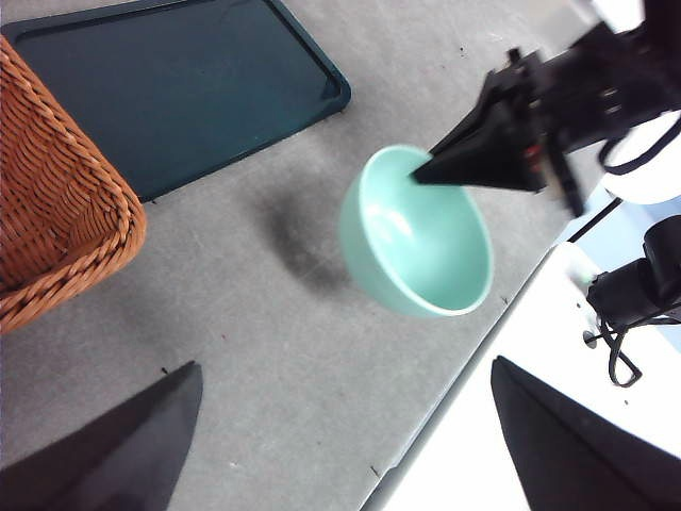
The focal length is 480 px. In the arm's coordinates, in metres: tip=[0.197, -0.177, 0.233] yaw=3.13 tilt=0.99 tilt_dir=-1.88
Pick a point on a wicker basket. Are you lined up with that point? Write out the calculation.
Wicker basket: pixel (71, 217)
Where the gripper would land if it went straight down: (207, 483)
Error right in the image ≈ -0.109 m
Error up in the image ≈ 0.136 m
Image right, in the arm's axes = (cos(yaw), sin(yaw)) = (cos(3.13), sin(3.13)) = (-1.000, 0.012)
Image up, in the arm's axes = (-sin(yaw), cos(yaw)) = (-0.012, -1.000)
Move = error right × image right + error up × image up = -0.109 × (-1.000, 0.012) + 0.136 × (-0.012, -1.000) = (0.107, -0.137) m
Target = tip + move = (0.197, -0.177) + (0.107, -0.137) = (0.304, -0.314) m
Length of the move = √(0.107² + (-0.137)²) = 0.174 m
Lined up (within 0.02 m)? 0.174 ≥ 0.02, so no
